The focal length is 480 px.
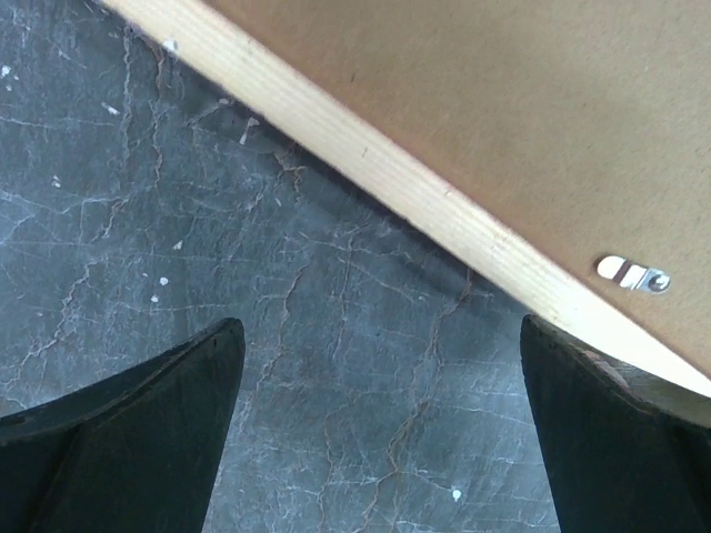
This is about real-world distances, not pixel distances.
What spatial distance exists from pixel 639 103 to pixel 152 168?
149 millimetres

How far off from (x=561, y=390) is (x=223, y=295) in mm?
110

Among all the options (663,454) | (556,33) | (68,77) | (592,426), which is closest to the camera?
(663,454)

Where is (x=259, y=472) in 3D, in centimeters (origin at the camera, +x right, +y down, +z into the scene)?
(-3.6, 7.7, 18.1)

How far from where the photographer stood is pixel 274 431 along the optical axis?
177 millimetres

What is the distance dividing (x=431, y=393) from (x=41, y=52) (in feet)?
0.540

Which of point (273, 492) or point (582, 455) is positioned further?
point (273, 492)

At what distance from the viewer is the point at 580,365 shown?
0.330 ft

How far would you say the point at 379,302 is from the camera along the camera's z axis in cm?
16.3

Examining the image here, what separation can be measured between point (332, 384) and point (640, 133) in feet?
0.418

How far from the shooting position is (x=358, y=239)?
0.158m

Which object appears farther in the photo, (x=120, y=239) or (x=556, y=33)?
(x=120, y=239)

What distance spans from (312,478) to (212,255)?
0.091m

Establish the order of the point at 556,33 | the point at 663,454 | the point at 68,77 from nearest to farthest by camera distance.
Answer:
the point at 663,454, the point at 556,33, the point at 68,77

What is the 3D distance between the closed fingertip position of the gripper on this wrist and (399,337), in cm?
1.9

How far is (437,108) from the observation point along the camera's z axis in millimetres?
137

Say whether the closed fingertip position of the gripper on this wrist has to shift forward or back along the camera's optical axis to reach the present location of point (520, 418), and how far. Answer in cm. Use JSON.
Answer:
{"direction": "forward", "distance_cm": 2.2}

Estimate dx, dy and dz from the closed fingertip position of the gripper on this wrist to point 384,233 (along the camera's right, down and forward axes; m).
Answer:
(0.002, -0.030, 0.008)

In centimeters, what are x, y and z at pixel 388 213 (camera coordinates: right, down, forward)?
(1.1, -1.7, 15.5)

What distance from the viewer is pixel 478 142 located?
0.139 metres

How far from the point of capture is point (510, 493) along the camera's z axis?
0.178 m

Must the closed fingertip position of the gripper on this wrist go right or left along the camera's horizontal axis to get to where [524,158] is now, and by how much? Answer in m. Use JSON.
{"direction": "right", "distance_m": 0.042}

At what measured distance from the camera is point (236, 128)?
152mm

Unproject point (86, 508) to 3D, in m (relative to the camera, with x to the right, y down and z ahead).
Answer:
(-0.039, 0.035, 0.072)

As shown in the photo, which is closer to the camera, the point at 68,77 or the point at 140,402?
the point at 140,402

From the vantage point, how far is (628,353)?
0.149 meters

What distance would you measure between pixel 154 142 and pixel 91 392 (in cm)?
8.9
